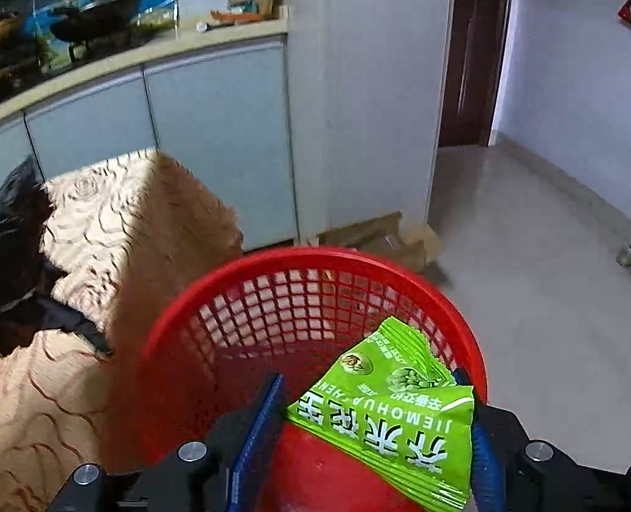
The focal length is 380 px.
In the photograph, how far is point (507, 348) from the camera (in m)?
0.977

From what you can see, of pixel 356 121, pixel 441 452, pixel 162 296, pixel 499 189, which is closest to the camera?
pixel 441 452

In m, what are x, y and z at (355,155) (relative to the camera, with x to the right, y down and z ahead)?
(0.093, -0.246, 0.897)

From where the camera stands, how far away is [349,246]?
1.036m

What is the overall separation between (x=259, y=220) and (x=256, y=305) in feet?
3.209

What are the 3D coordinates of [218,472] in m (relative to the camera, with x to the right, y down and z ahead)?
(-0.023, 0.047, 0.072)

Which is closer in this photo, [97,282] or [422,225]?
[97,282]

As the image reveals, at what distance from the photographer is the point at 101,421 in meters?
0.176

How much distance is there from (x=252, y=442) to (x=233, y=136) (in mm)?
1049

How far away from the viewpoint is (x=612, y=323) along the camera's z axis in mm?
990

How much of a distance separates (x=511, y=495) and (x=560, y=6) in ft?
7.010

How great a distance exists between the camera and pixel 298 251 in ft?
0.929

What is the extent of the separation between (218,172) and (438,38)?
70.5 centimetres

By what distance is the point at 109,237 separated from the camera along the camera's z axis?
0.310 metres

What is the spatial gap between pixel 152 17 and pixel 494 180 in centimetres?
173.7

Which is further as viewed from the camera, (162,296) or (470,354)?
(162,296)

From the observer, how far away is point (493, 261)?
1271 mm

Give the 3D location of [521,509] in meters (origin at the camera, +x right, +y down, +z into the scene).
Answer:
(0.038, 0.048, 0.052)

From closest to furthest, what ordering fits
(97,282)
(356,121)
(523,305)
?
(97,282) < (356,121) < (523,305)

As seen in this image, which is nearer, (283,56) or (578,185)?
(283,56)

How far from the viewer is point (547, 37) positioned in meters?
1.460

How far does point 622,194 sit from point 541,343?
3.313 feet

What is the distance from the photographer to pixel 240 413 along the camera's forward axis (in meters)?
0.093
